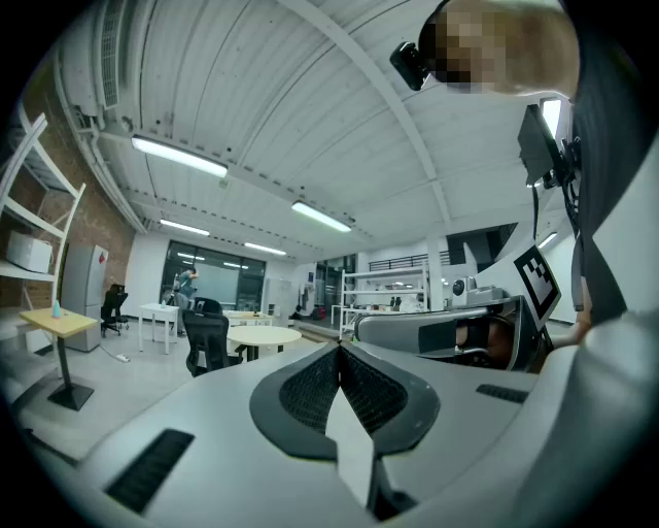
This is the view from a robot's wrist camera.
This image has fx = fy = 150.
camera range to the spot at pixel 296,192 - 2.4 m.
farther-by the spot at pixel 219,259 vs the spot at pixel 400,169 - 3.0 m.
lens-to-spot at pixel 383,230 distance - 3.6 m.
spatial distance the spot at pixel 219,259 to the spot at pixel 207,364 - 4.9 m.
